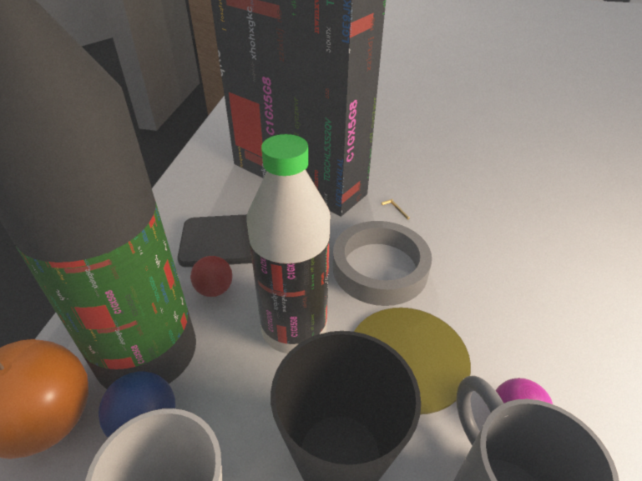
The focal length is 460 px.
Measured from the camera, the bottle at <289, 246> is 12.4 inches away.
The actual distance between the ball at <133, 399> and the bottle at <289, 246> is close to 5.9 inches.
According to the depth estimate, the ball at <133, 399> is 12.4 inches from the camera.
